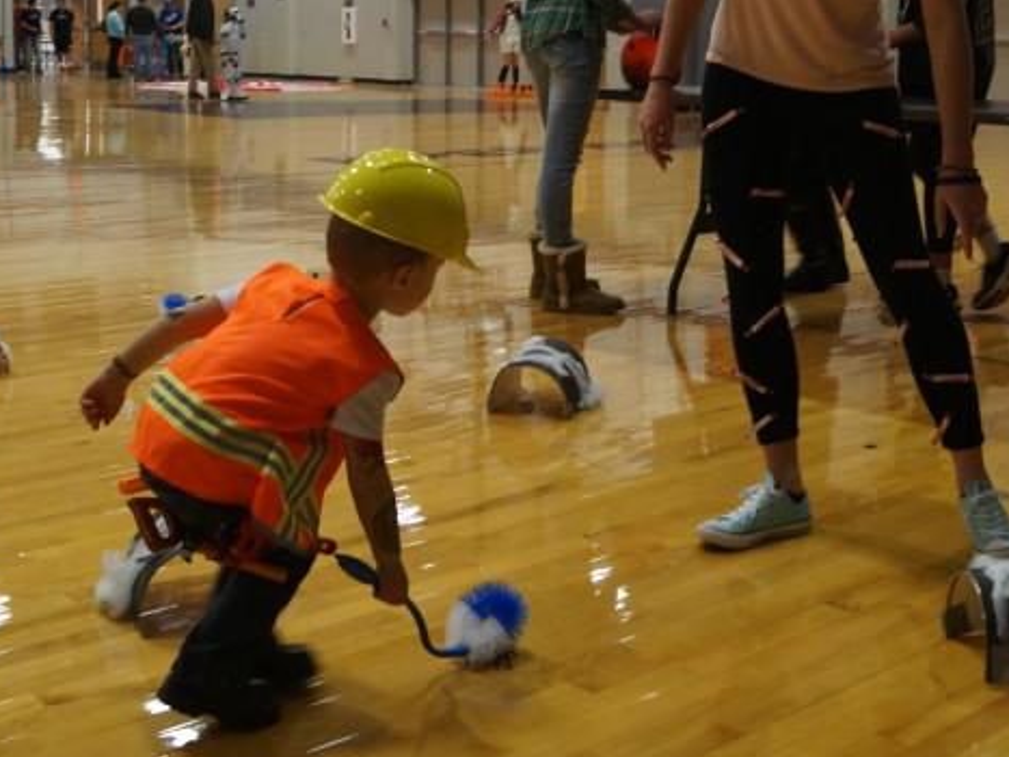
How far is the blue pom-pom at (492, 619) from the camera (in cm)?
224.4
